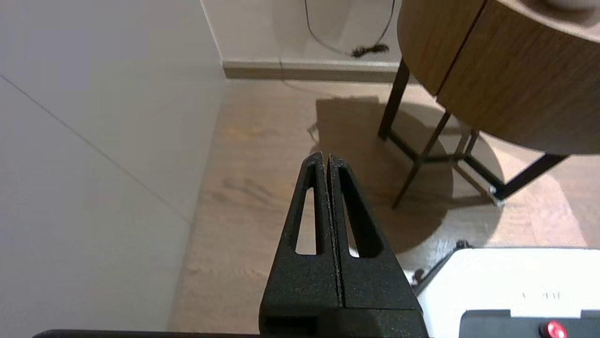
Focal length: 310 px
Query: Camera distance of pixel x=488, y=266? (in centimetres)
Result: Around 50.1 cm
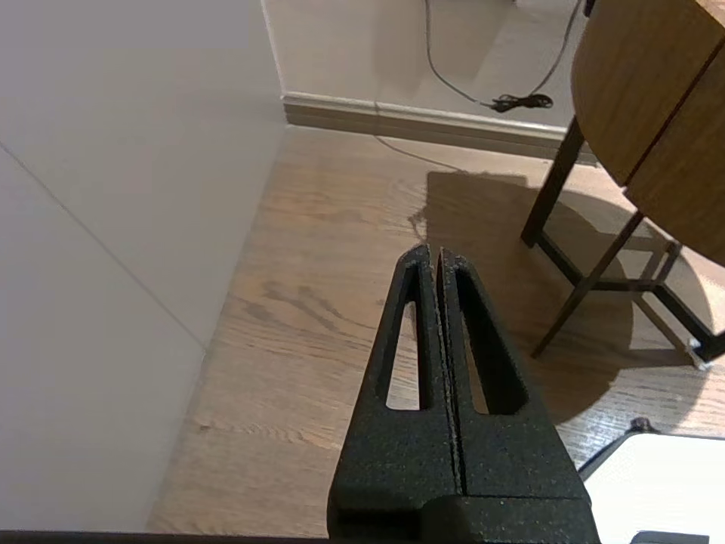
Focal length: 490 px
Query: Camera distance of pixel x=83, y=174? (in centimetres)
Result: Around 51.3 cm
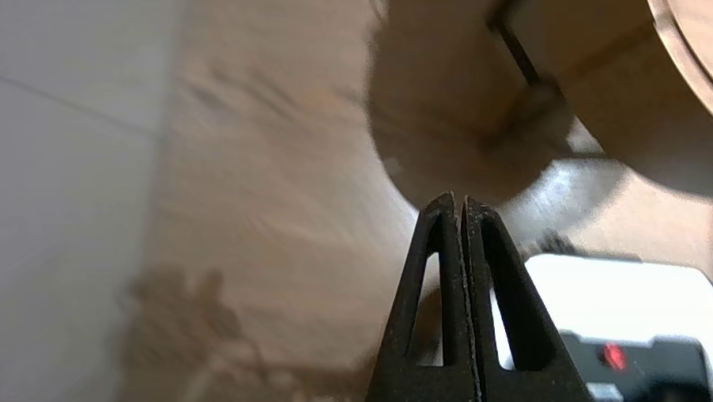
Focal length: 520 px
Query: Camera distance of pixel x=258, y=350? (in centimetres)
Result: Around 92.3 cm
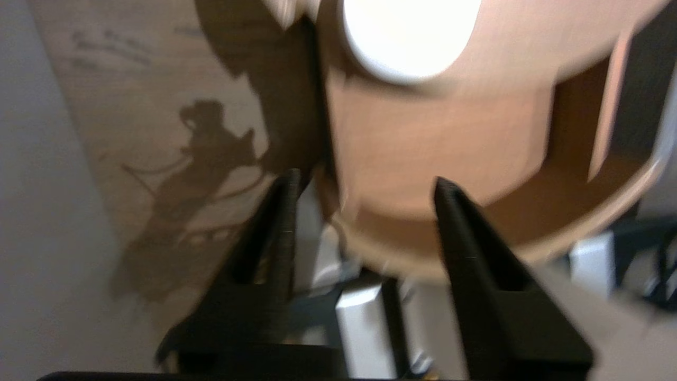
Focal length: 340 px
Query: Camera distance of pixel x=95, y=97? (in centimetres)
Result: Around 78.6 cm
